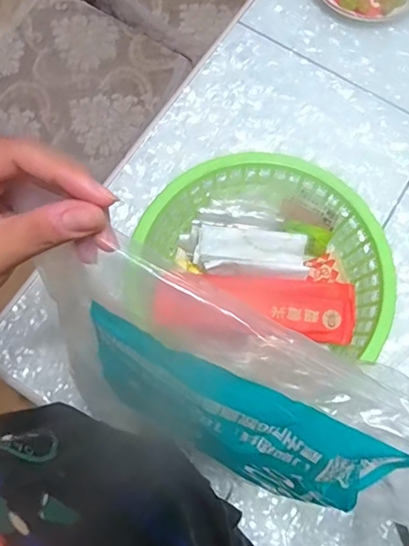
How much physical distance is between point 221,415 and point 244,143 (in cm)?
56.0

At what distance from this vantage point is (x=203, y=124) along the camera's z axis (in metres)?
0.767

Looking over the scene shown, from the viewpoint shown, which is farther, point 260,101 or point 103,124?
point 103,124

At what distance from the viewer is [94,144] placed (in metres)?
1.083

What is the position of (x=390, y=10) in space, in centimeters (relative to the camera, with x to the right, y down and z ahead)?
(31.7, -44.7, 78.6)

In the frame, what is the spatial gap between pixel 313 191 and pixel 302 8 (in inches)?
14.92

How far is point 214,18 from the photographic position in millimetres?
1143

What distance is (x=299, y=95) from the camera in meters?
0.770

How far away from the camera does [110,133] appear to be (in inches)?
42.66

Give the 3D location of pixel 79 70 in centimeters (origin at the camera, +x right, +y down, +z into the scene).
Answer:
(-29.5, -47.8, 113.3)

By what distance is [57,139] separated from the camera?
1.090m

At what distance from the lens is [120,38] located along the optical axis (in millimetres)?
1148

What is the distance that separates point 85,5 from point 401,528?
124.6 centimetres

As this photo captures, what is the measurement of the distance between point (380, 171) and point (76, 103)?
713 mm

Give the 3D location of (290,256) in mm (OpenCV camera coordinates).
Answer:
(113, -23, 639)

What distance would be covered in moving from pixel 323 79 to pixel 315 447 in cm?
66.5

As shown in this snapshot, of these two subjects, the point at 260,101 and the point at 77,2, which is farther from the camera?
the point at 77,2

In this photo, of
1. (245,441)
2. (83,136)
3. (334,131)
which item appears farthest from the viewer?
(83,136)

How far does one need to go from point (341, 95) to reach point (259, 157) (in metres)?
0.242

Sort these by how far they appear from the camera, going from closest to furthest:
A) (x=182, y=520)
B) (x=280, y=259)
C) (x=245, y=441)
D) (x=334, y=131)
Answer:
1. (x=245, y=441)
2. (x=182, y=520)
3. (x=280, y=259)
4. (x=334, y=131)

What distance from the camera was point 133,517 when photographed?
0.336 m

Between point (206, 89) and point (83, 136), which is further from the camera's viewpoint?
point (83, 136)

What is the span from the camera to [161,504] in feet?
1.247
